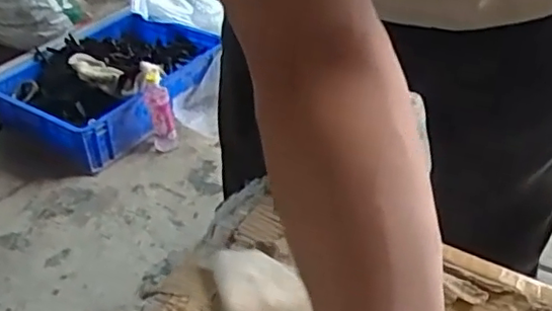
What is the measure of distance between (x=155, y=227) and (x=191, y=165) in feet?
0.75

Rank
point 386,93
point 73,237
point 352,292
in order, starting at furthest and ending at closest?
point 73,237 → point 386,93 → point 352,292

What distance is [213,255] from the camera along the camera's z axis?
20.40 inches

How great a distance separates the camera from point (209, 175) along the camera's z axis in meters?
1.57

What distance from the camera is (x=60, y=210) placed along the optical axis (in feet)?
4.84

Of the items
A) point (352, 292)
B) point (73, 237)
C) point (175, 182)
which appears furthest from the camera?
point (175, 182)

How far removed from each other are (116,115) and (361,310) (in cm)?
136.4

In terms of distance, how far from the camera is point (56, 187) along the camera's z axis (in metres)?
1.54

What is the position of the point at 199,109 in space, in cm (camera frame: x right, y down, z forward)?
(-22.2, -12.9, 178.1)

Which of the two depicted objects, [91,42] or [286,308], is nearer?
[286,308]

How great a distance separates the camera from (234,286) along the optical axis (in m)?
0.49

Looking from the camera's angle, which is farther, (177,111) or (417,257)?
(177,111)

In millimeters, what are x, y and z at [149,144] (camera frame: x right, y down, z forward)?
(-341, -29, 1659)

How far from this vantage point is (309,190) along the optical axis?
12.83 inches

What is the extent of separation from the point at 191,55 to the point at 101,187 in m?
0.50

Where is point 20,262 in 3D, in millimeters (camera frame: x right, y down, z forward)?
(-561, 235, 1318)

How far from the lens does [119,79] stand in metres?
1.67

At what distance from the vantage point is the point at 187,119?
1.75m

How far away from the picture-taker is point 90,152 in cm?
152.8

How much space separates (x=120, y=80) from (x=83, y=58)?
0.12 m

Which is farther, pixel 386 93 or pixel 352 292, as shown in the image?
pixel 386 93

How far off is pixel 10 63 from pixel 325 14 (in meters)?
1.67

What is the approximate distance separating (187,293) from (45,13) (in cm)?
160.6
